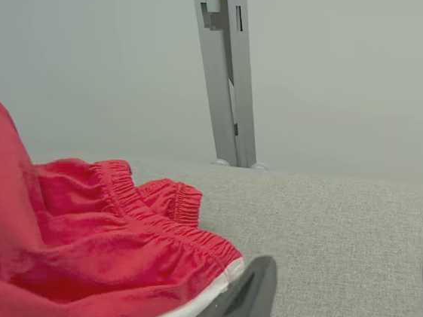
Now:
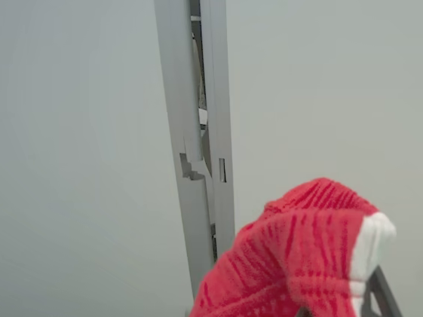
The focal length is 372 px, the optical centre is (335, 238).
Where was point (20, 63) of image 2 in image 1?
out of view
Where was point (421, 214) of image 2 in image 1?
[419, 55]
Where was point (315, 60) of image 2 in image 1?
out of view
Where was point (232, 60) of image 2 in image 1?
out of view
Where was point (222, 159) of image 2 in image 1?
[238, 6]
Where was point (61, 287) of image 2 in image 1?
[98, 148]
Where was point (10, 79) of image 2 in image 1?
out of view
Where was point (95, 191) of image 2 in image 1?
[125, 46]
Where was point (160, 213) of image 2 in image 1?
[185, 66]
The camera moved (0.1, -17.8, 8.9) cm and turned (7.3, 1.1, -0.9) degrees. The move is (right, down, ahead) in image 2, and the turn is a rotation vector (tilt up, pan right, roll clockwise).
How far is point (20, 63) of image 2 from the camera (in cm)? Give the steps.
In image 1: out of view, so can't triangulate
Depth ≈ 47.4 cm
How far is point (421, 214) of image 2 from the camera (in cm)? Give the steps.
In image 1: (419, 55)
Lens distortion: small
With the camera's turn undone = (419, 55) rotated by (-7.3, -1.1, 0.9) degrees = (410, 112)
Shift in y = 112 - 214 = -102 px
Pixels from centre = 112 - 238 = -126 px
Depth = (focal length × move down - pixels from centre × move ahead) / shift = (372 × (-17.8) - (-126) × 8.9) / (-102) = (-6621.6 - (-1121.4)) / (-102) = -5500.2 / (-102) = 53.9 cm
